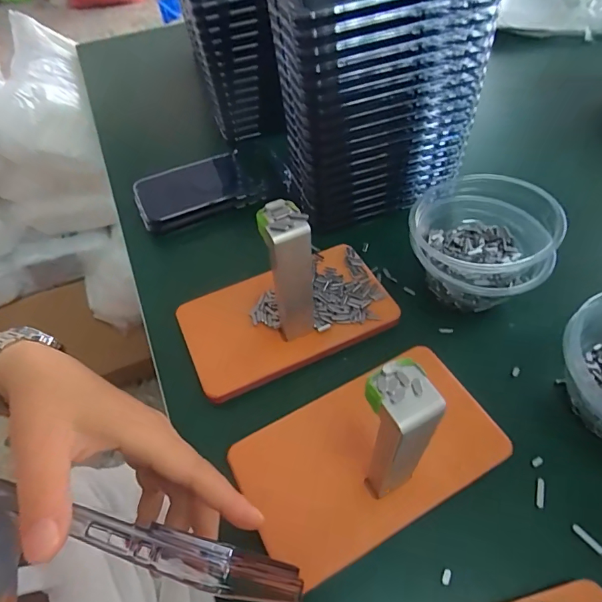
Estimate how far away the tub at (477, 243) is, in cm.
36.4
